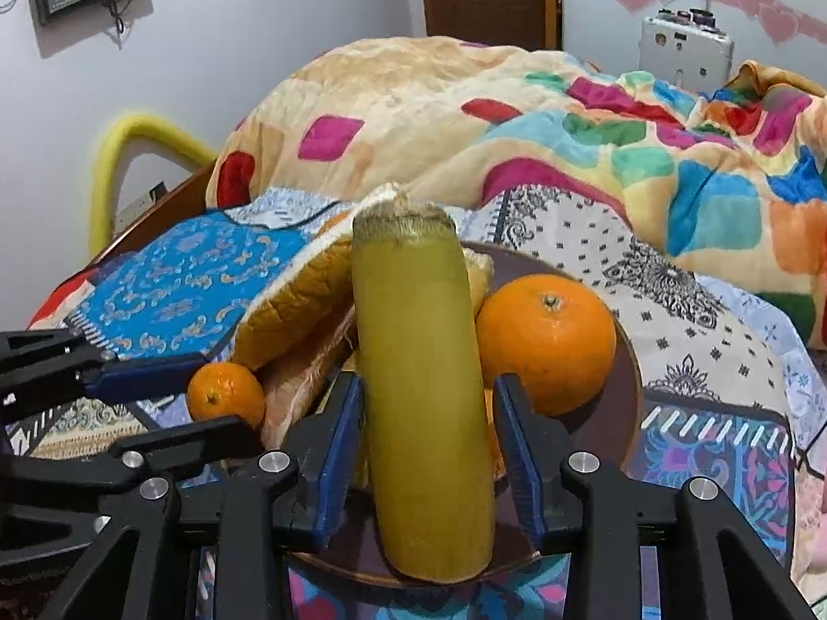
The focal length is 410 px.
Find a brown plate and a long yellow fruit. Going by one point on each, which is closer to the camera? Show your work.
Brown plate: at (604, 425), depth ≈ 15.1 cm
Long yellow fruit: at (420, 365), depth ≈ 10.7 cm
Comparison: 10.7 < 15.1
Closer: long yellow fruit
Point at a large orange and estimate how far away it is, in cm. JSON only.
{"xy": [545, 329], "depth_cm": 15.0}
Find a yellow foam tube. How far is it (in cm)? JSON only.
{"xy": [144, 126], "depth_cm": 98.2}
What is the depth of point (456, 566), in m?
0.097
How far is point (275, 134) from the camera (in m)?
0.619
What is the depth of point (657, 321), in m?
0.196
